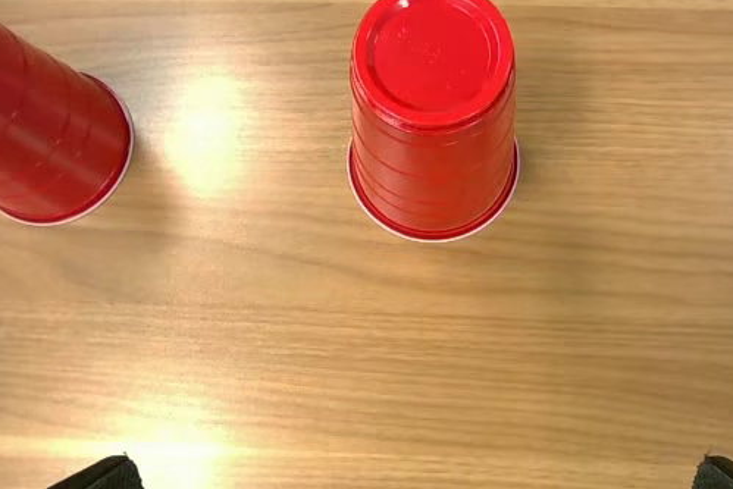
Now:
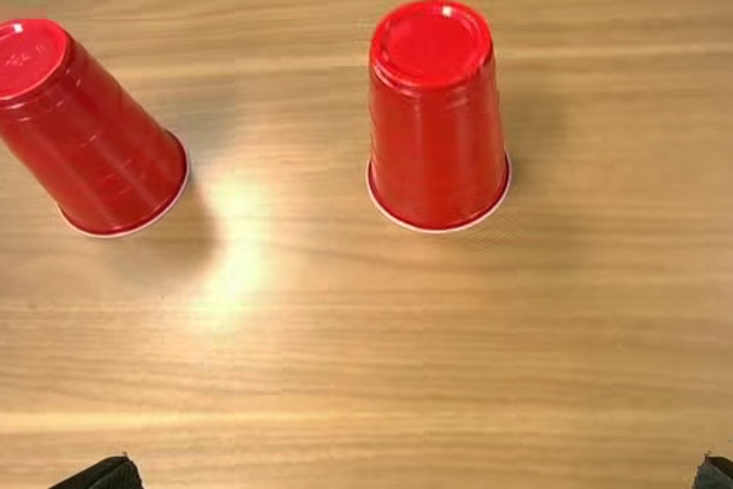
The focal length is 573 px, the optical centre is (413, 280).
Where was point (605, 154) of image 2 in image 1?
[633, 149]
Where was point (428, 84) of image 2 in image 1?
[423, 121]
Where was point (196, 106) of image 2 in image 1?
[138, 49]
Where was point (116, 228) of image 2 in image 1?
[54, 215]
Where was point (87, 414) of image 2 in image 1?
[38, 439]
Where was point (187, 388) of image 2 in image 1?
[147, 415]
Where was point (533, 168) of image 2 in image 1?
[547, 162]
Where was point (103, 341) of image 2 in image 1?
[48, 355]
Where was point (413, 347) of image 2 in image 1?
[397, 380]
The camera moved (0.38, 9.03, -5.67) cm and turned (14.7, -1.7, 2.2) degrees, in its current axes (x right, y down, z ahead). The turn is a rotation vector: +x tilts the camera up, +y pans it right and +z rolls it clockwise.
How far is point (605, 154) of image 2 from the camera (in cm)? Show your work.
In image 1: (633, 149)
Lens distortion: small
With the camera's turn undone = (633, 149) rotated by (-14.7, 1.7, -2.2) degrees = (644, 289)
Parallax in y = 289 - 154 = 135 px
Pixels from centre = 289 - 280 = 9 px
Depth = (focal length · move down - pixels from centre · move ahead) / parallax = (573 · 9.03 - 9 · (-5.67)) / 135 = (5174.19 - (-51.03)) / 135 = 5225.22 / 135 = 38.7 cm
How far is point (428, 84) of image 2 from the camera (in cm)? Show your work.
In image 1: (423, 121)
Lens distortion: small
With the camera's turn undone = (423, 121) rotated by (-14.7, 1.7, -2.2) degrees = (436, 271)
Parallax in y = 271 - 84 = 187 px
Pixels from centre = 271 - 280 = -9 px
Depth = (focal length · move down - pixels from centre · move ahead) / parallax = (573 · 9.03 - (-9) · (-5.67)) / 187 = (5174.19 - 51.03) / 187 = 5123.16 / 187 = 27.4 cm
